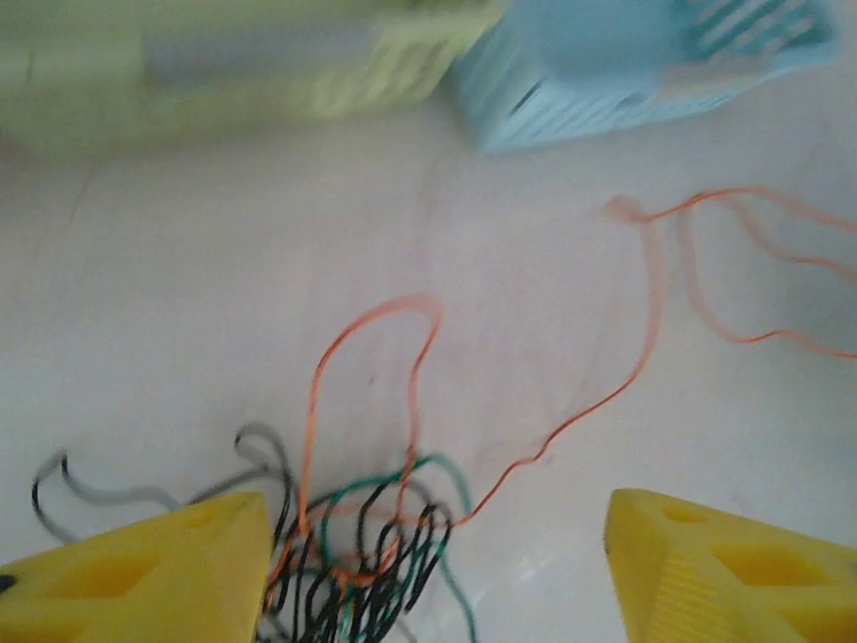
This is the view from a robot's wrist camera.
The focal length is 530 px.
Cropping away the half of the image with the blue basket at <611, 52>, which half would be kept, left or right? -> left
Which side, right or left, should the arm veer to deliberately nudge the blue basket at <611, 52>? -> right
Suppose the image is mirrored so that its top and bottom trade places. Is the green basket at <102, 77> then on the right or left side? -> left
